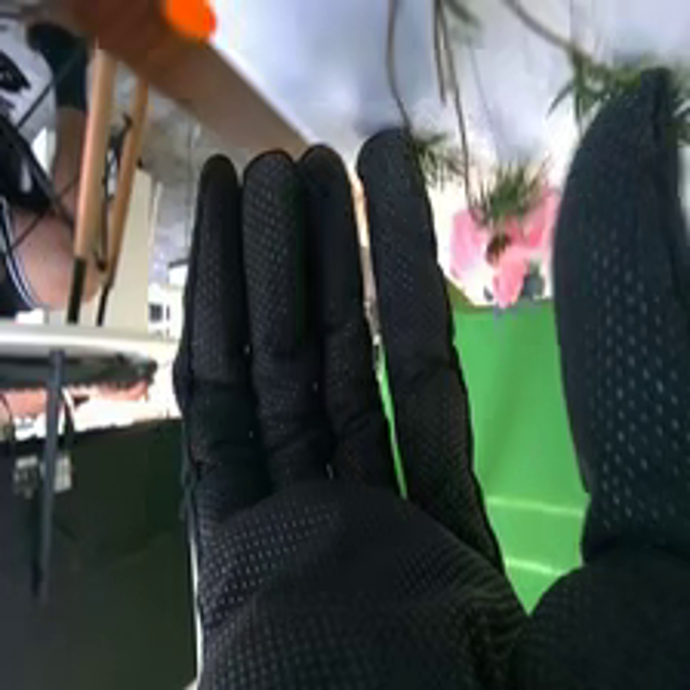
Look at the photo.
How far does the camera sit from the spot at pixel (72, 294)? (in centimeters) About 66.2 centimeters.
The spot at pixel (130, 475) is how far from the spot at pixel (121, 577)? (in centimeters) About 11.3 centimeters.
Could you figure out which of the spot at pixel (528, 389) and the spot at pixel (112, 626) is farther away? The spot at pixel (528, 389).
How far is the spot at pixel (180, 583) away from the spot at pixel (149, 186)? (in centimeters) About 152.3 centimeters.
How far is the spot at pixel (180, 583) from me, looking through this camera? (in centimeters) About 74.4 centimeters.
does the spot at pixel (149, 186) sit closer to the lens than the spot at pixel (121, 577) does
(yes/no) No.
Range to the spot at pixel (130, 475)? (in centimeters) About 71.1 centimeters.
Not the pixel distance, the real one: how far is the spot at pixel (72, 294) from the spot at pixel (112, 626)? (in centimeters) About 35.9 centimeters.
